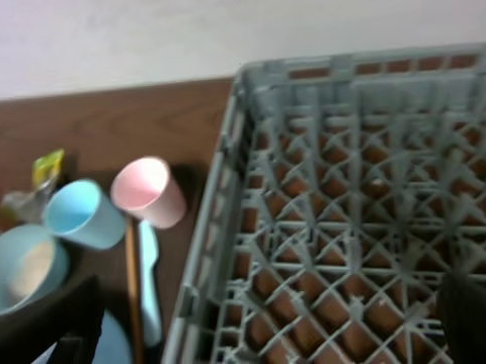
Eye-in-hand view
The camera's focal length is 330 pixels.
The approach depth from the fingertips to the light-blue cup at (96, 231) is about 285 mm.
For alignment with the light-blue cup at (96, 231), the direction of travel is left.
